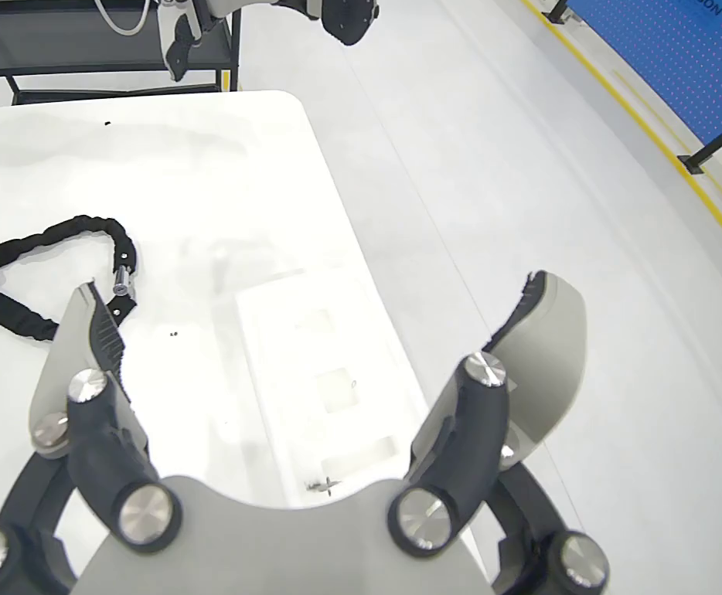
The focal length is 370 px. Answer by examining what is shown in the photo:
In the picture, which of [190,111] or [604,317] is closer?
[190,111]

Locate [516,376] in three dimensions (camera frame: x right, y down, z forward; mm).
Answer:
(34, 17, 89)

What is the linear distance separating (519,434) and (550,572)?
25mm

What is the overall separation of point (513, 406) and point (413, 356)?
44.81 inches

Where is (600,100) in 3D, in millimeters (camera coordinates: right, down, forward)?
(1392, -1138, 2178)

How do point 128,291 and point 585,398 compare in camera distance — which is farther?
point 585,398

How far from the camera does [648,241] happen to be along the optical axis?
1.790 m

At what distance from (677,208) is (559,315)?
2482mm

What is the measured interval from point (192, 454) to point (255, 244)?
0.299 m

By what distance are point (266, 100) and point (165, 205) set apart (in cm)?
29.9

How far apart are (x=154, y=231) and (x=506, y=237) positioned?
1.350 m

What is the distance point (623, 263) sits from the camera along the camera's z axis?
5.502ft

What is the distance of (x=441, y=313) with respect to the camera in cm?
129.5

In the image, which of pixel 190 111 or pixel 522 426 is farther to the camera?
pixel 190 111

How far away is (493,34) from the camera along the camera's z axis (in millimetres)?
2169

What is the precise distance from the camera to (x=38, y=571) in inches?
2.26

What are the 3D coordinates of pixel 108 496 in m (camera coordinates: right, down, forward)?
(-0.043, 0.034, 0.059)

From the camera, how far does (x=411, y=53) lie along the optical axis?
1.839 metres

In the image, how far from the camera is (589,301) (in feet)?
5.023

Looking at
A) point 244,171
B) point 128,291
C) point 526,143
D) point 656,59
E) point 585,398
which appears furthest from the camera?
point 656,59

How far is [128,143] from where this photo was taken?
54.4 centimetres

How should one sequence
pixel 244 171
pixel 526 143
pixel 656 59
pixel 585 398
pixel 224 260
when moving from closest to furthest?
pixel 224 260
pixel 244 171
pixel 585 398
pixel 526 143
pixel 656 59

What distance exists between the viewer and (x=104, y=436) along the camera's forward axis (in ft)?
0.222
